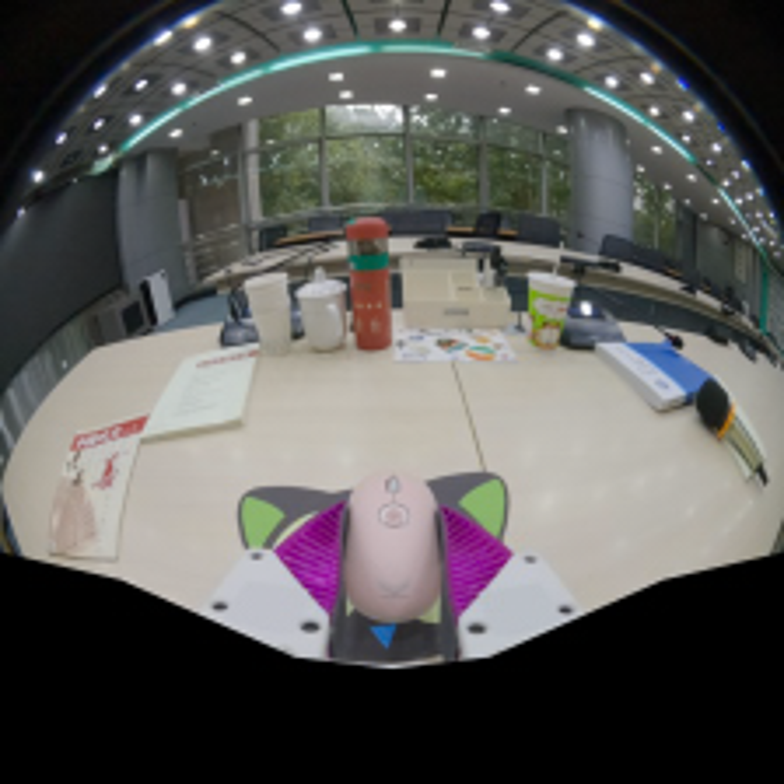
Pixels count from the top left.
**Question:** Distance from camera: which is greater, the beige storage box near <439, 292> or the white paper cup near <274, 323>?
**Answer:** the beige storage box

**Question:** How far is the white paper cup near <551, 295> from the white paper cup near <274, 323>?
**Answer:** roughly 47.3 cm

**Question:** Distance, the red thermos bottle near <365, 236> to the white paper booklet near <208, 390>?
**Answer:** roughly 34.3 cm

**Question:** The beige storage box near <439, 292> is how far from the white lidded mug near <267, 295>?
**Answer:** roughly 33.6 cm

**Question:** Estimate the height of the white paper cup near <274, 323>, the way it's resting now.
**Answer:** roughly 8.0 cm

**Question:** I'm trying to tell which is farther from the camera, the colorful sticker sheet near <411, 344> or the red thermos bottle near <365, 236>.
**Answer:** the colorful sticker sheet

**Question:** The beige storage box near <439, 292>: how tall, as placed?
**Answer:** roughly 11.2 cm

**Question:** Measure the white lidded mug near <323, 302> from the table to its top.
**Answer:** roughly 11.3 cm

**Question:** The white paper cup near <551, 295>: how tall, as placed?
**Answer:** roughly 13.2 cm

